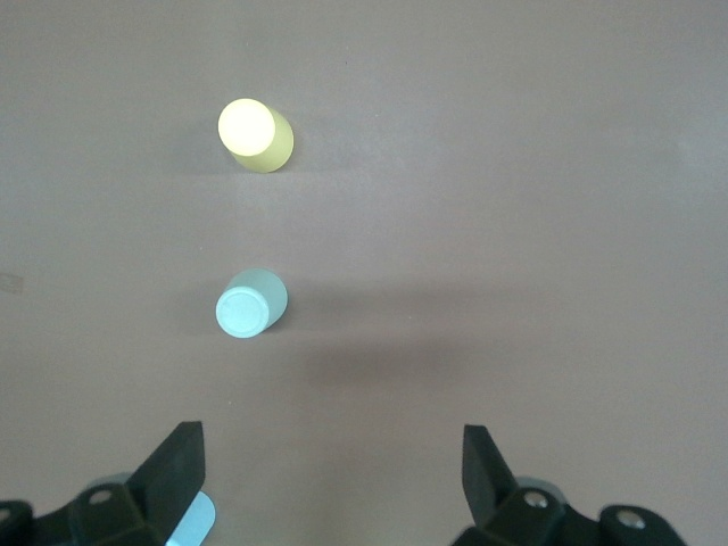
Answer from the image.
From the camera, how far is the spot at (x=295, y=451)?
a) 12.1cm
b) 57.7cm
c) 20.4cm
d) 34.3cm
b) 57.7cm
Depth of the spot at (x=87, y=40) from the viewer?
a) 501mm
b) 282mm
a) 501mm
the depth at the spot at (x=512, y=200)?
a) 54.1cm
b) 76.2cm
a) 54.1cm
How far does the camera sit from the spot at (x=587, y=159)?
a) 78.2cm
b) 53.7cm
b) 53.7cm
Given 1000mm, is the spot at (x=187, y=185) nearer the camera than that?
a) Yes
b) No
a) Yes
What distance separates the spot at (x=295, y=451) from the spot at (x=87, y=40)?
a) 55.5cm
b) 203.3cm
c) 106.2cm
a) 55.5cm
